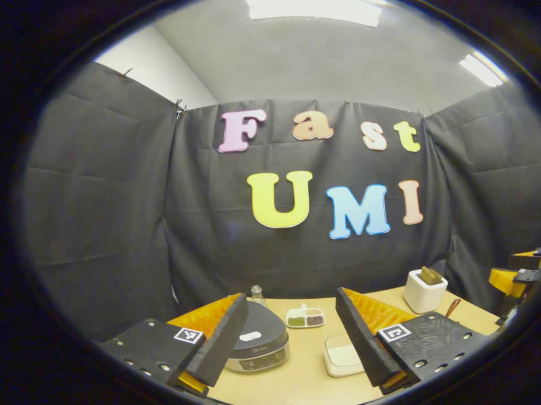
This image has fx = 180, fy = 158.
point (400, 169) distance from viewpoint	90.2 cm.
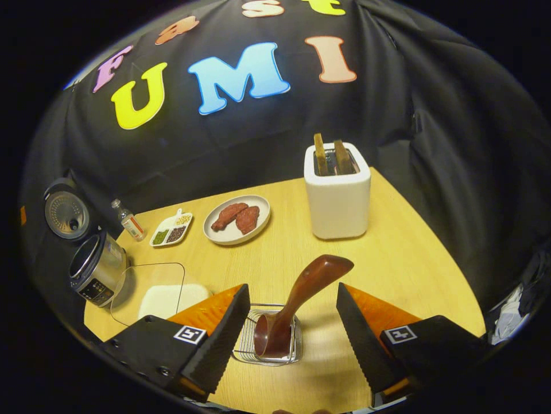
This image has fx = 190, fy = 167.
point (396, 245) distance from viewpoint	30.8 cm.
